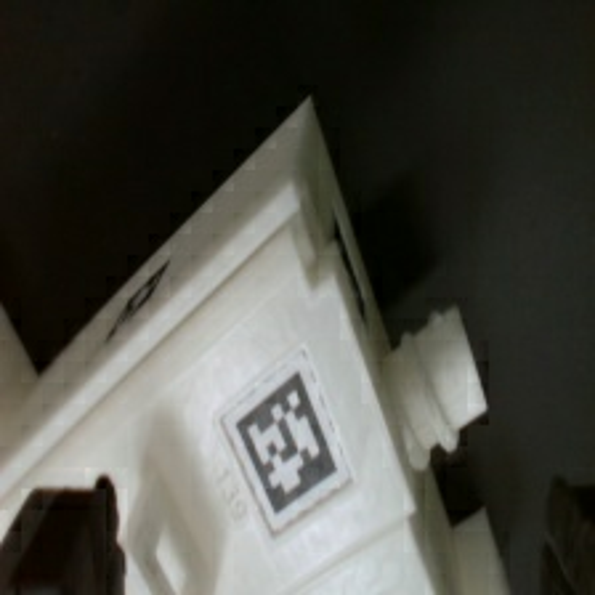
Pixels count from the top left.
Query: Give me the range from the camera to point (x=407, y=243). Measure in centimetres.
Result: 15.6 cm.
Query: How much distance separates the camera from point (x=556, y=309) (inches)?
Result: 6.2 in.
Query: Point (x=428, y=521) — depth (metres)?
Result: 0.133 m.
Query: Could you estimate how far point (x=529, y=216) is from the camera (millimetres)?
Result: 150 mm.
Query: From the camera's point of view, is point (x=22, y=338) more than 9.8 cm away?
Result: Yes.
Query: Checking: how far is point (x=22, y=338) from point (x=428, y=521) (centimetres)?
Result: 17.2 cm.
